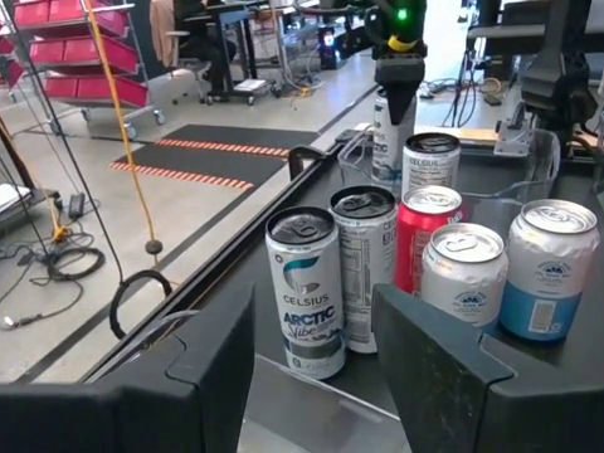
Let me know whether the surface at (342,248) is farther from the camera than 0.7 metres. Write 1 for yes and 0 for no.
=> 0
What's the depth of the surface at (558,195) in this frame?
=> 0.606 metres
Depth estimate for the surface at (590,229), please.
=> 0.328 metres
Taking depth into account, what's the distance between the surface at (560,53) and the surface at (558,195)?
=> 0.200 metres
